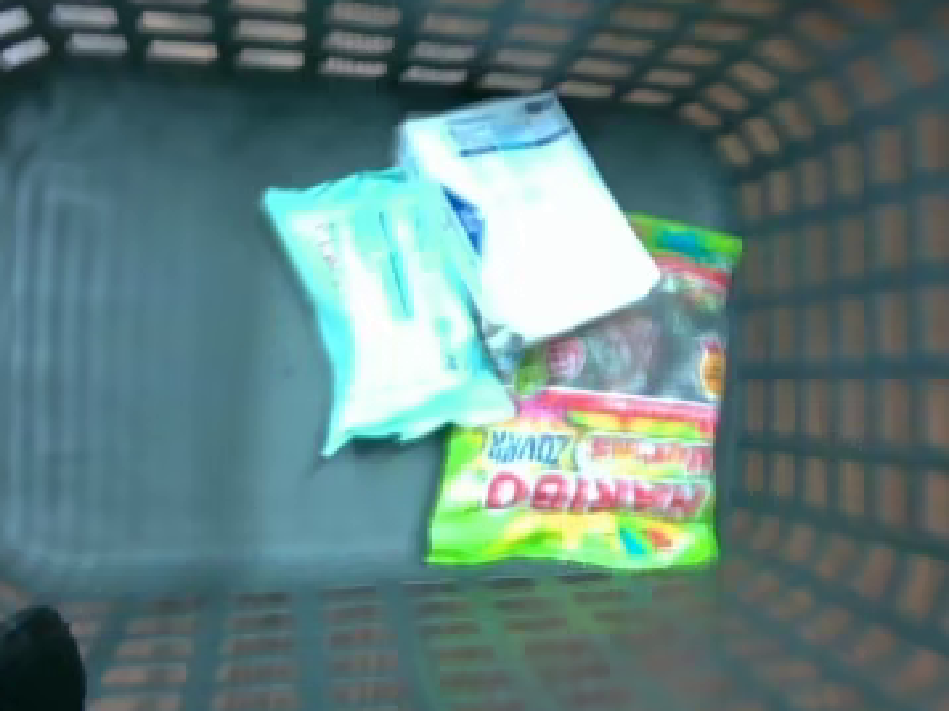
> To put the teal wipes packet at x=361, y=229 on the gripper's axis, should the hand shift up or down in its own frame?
Down.
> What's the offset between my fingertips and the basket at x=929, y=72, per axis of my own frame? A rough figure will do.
15 centimetres to the right, 2 centimetres up and 26 centimetres forward.
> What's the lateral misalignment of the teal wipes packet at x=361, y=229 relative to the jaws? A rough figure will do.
7 centimetres to the left.
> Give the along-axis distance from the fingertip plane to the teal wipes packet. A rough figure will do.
30 centimetres.
